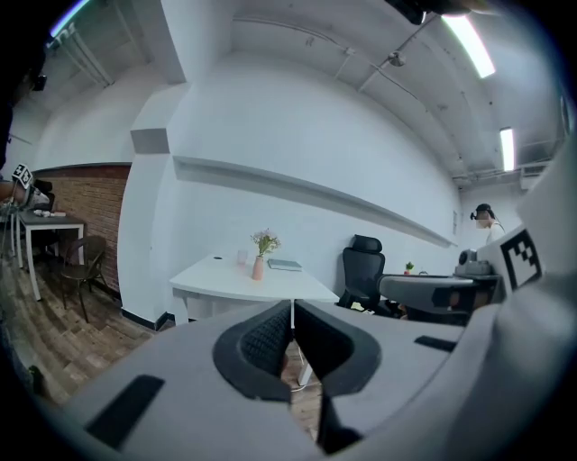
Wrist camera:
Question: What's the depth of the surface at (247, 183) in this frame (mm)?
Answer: I'd estimate 1122 mm.

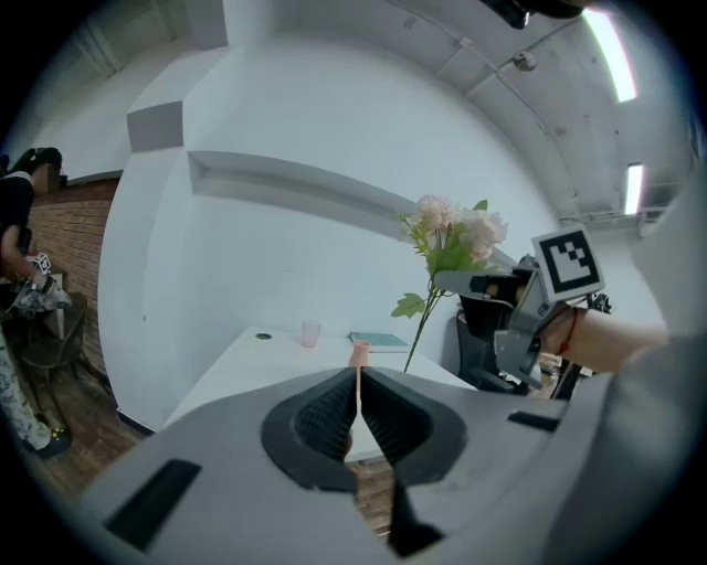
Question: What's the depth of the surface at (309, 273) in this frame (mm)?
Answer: I'd estimate 782 mm.

